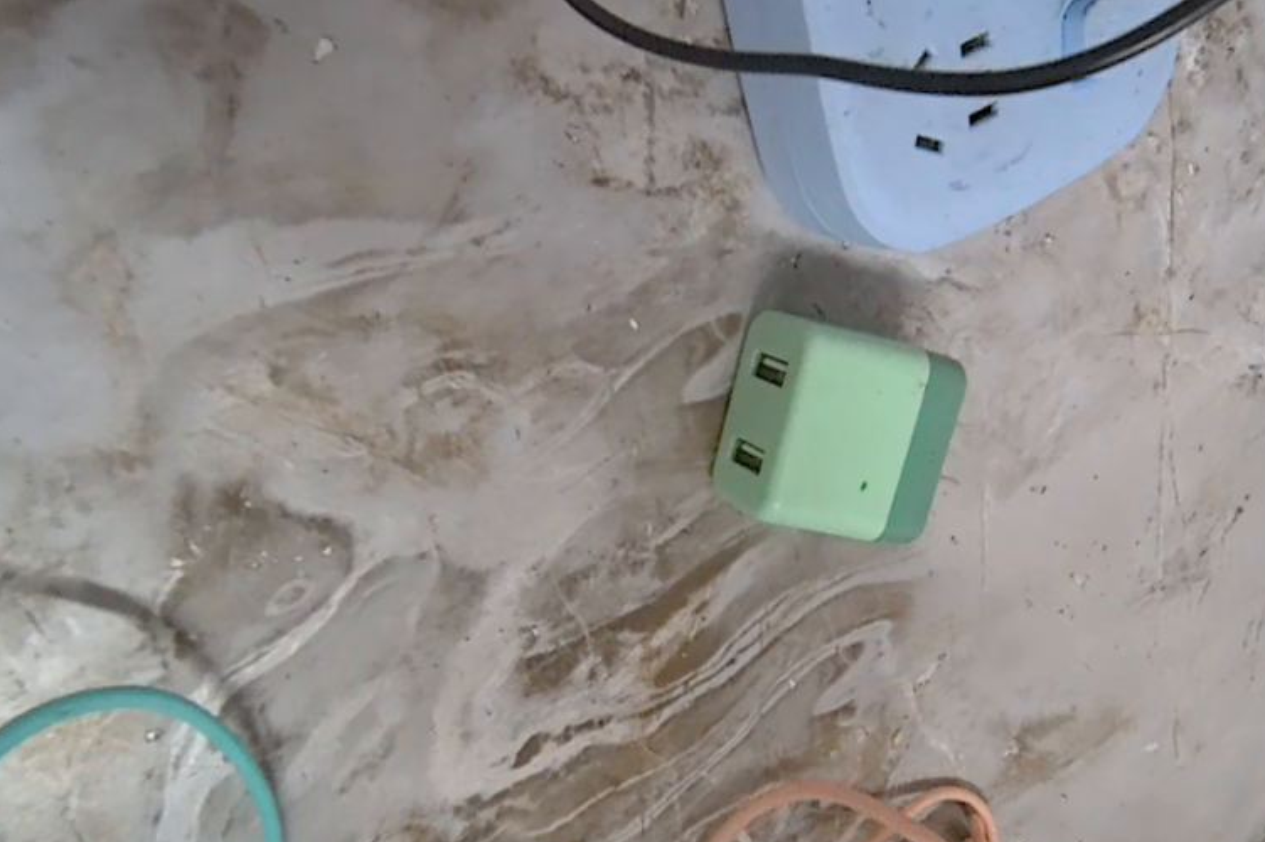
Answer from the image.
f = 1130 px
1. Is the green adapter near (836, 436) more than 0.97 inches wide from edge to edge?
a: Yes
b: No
a
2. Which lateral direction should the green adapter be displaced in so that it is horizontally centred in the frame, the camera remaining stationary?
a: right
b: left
b
